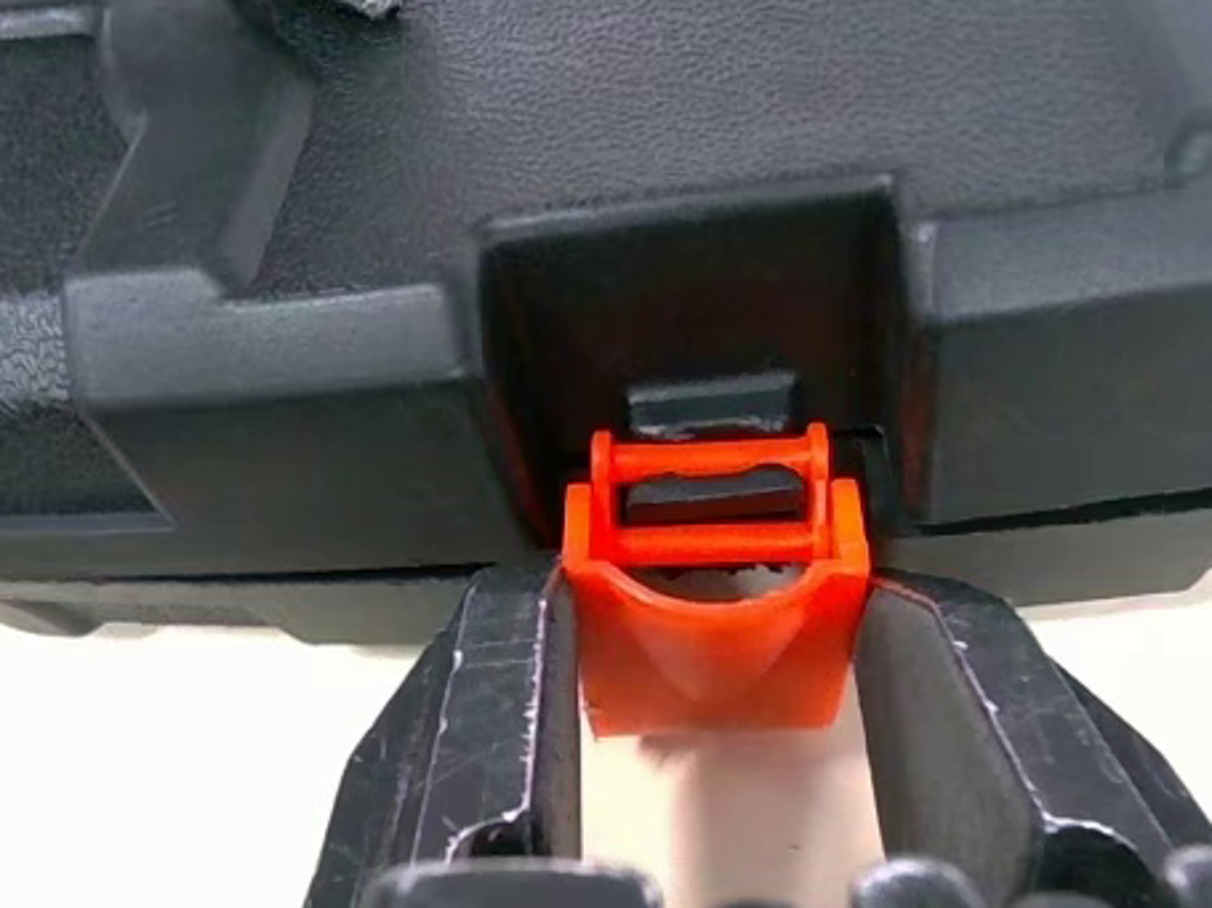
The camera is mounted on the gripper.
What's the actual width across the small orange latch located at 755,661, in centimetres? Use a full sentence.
The width across the small orange latch located at 755,661 works out to 2.7 centimetres.
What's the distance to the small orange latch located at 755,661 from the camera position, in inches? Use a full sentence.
From the lens, the small orange latch located at 755,661 is about 4.1 inches away.
